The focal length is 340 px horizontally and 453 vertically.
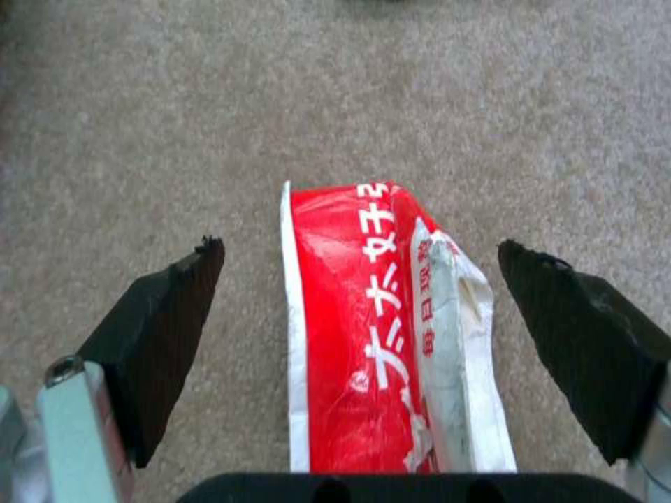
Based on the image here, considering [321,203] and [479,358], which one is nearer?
[479,358]

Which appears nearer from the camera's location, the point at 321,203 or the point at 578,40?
the point at 321,203

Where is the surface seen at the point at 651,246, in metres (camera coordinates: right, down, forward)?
(0.179, -0.001, 0.192)

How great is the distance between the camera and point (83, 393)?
2.42 inches

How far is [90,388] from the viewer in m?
0.063

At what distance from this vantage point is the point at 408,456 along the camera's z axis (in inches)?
5.45

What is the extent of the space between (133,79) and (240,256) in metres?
0.124

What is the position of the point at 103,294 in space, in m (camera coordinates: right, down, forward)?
(-0.124, 0.018, 0.181)

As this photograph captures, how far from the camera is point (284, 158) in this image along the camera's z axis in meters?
0.208

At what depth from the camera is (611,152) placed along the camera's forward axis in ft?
0.692

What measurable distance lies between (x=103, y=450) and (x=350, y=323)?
4.42 inches

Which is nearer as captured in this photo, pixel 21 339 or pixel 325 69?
pixel 21 339

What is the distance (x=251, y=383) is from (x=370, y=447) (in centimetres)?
6.3

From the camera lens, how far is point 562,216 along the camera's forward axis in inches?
7.77

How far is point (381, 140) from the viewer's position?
0.698 feet

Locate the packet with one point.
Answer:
(364,327)

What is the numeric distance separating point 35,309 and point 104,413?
0.526ft

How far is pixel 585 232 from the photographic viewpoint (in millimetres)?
195
